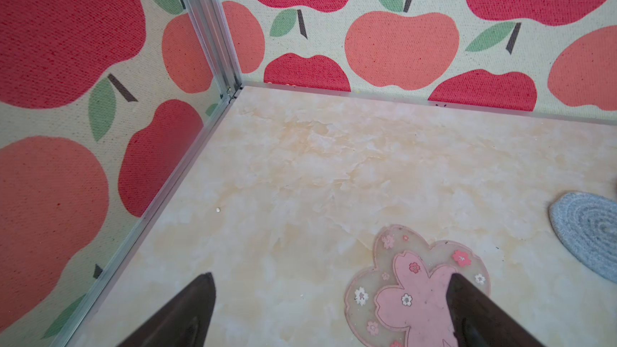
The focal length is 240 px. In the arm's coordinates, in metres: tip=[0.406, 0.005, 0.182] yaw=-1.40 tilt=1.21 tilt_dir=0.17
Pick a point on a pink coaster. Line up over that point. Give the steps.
Pink coaster: at (395, 304)
Where the gripper would land: (330, 340)
Error right in the image ≈ 0.064 m
Error up in the image ≈ 0.026 m
Image right, in the arm's axes = (cos(yaw), sin(yaw)) = (cos(-1.40), sin(-1.40)) = (0.170, -0.985)
Image up, in the arm's axes = (-sin(yaw), cos(yaw)) = (0.985, 0.170)
Move = error right × image right + error up × image up = 0.064 × (0.170, -0.985) + 0.026 × (0.985, 0.170) = (0.036, -0.059) m
Goal = tip + move = (0.406, 0.005) + (0.036, -0.059) = (0.442, -0.054) m
Distance to move = √(0.036² + (-0.059)²) = 0.069 m
Lined up already (within 0.02 m)? 0.069 ≥ 0.02, so no
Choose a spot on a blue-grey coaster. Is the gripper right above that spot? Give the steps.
Blue-grey coaster: at (603, 233)
Where the gripper would land: (330, 340)
Error right in the image ≈ 0.314 m
Error up in the image ≈ 0.091 m
Image right, in the arm's axes = (cos(yaw), sin(yaw)) = (cos(-1.40), sin(-1.40)) = (0.170, -0.985)
Image up, in the arm's axes = (-sin(yaw), cos(yaw)) = (0.985, 0.170)
Move = error right × image right + error up × image up = 0.314 × (0.170, -0.985) + 0.091 × (0.985, 0.170) = (0.143, -0.294) m
Goal = tip + move = (0.406, 0.005) + (0.143, -0.294) = (0.549, -0.289) m
Distance to move = √(0.143² + (-0.294)²) = 0.327 m
Lined up (within 0.02 m)? 0.327 ≥ 0.02, so no
